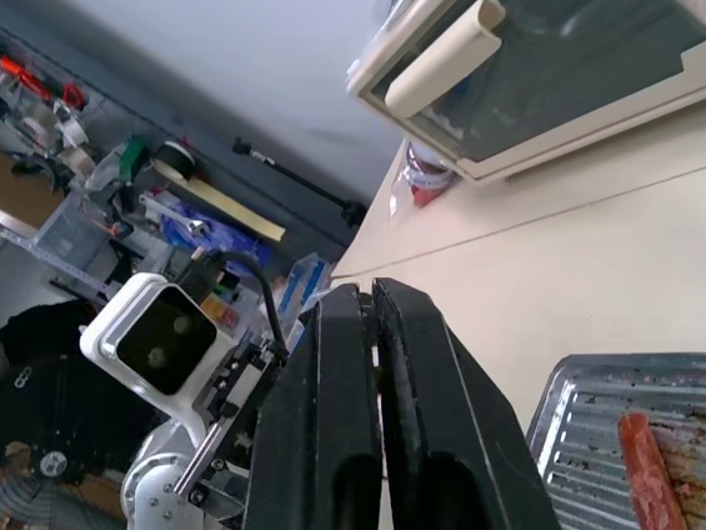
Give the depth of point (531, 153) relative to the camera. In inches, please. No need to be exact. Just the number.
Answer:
17
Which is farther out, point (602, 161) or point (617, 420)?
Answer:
point (602, 161)
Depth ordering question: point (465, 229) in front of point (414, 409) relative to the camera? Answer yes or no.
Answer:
No
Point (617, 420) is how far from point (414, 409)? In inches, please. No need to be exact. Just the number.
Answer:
10
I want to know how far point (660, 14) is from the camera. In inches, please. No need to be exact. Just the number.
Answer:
11
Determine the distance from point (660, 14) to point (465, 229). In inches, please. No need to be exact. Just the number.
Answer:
12
